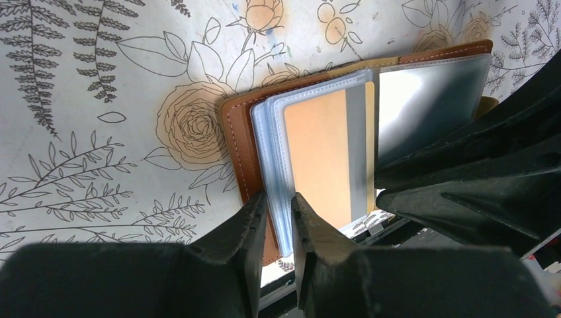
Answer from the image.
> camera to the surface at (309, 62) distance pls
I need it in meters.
approx. 0.141 meters
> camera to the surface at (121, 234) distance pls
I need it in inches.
approx. 5.1 inches
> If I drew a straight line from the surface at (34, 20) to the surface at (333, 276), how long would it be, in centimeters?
approx. 11.8 centimeters
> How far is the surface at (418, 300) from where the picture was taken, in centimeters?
approx. 3.0 centimeters
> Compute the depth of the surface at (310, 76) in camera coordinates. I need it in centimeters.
approx. 14.1 centimeters
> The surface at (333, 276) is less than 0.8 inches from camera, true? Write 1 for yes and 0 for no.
0
